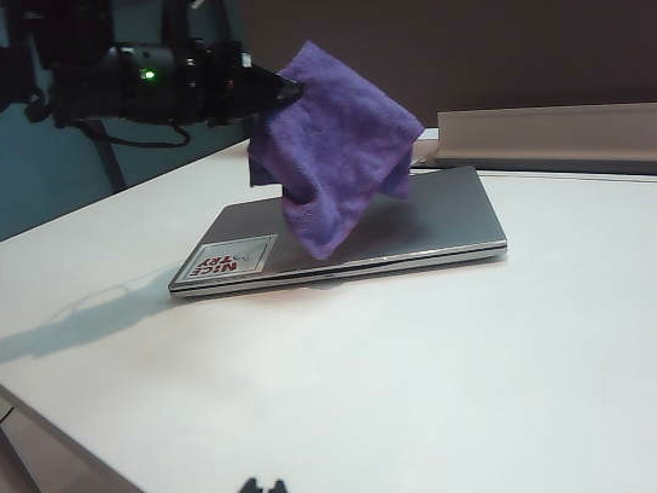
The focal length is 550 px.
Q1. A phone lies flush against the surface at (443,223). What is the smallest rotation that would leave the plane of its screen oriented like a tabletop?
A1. 1°

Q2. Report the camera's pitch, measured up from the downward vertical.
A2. 67°

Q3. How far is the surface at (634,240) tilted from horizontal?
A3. 0°

